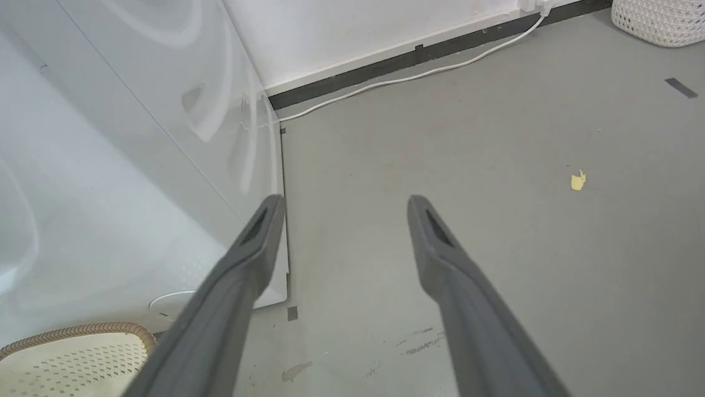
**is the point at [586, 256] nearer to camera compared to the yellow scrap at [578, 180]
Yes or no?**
Yes

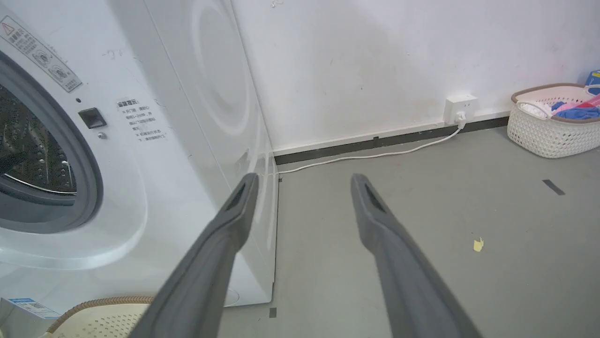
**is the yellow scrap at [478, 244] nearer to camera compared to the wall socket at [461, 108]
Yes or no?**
Yes

